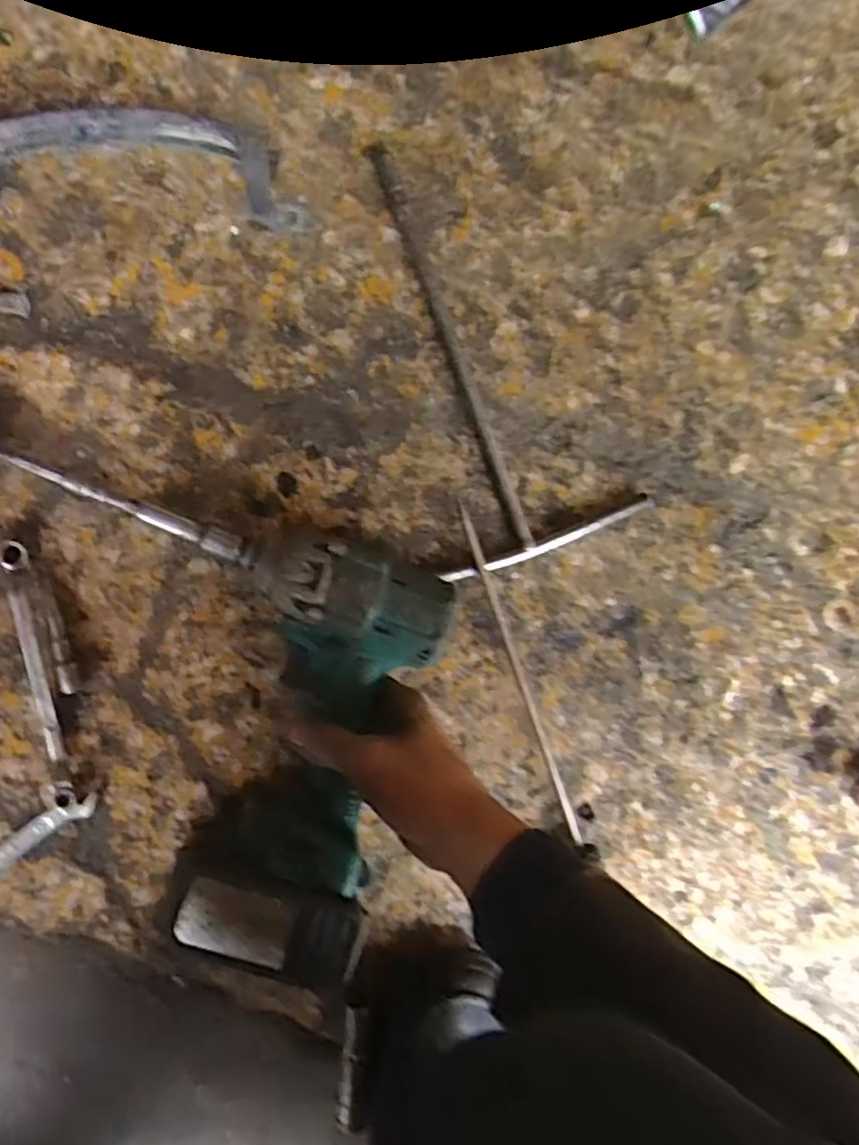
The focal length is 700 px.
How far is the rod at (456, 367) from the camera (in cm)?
47.3
